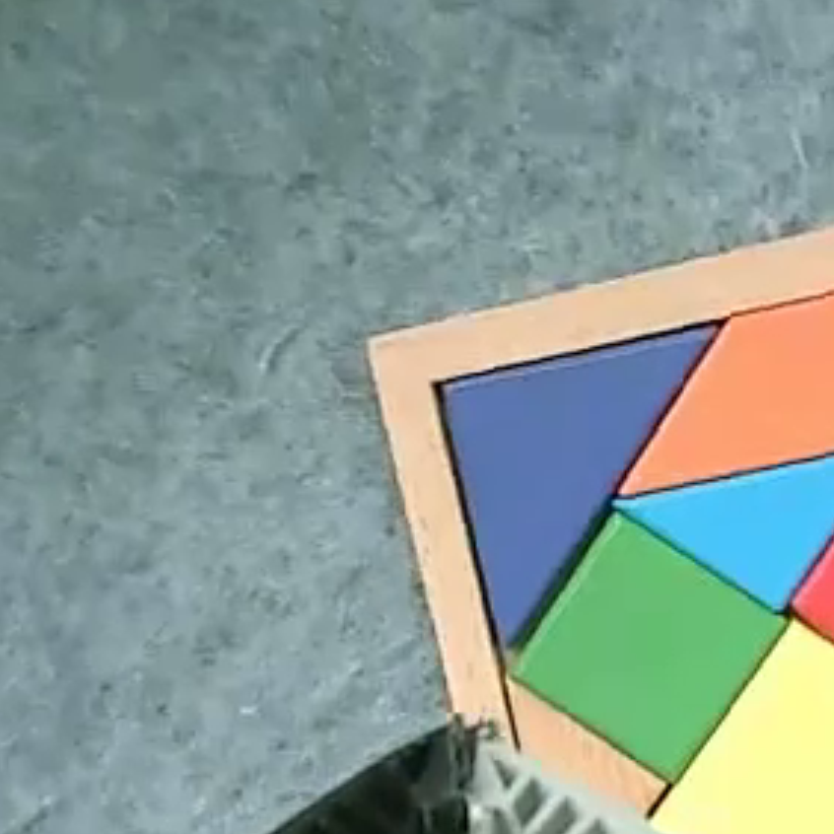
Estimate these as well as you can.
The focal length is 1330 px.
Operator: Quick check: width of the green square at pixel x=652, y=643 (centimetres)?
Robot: 3.5
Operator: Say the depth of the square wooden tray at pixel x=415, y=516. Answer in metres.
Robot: 0.232
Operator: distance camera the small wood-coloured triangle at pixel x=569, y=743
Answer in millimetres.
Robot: 237
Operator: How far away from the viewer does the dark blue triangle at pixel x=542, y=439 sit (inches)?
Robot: 8.9
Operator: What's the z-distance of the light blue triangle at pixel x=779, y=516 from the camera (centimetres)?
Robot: 22.3
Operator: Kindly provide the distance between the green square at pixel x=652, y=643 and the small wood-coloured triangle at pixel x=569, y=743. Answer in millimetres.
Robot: 24
